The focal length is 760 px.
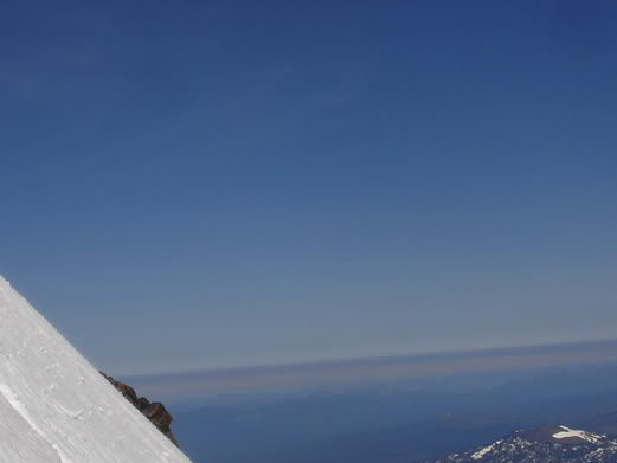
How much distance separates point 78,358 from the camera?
634 inches

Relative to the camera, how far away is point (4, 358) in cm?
1006

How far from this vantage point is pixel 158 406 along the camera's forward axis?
82.2 ft

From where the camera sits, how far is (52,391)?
10.8 metres

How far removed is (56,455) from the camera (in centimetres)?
799

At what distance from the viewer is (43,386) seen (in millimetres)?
10615

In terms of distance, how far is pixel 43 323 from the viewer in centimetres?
1622
